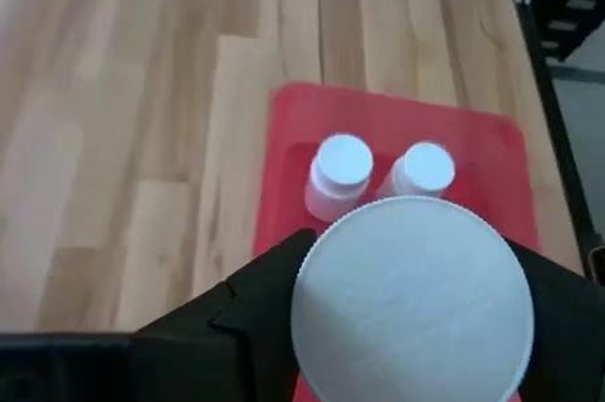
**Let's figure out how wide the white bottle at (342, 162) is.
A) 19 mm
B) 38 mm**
B

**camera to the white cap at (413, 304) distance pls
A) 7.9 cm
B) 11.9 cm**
A

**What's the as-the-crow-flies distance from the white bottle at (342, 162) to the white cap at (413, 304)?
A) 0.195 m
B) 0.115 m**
A

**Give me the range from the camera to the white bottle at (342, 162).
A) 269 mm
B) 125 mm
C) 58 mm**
A

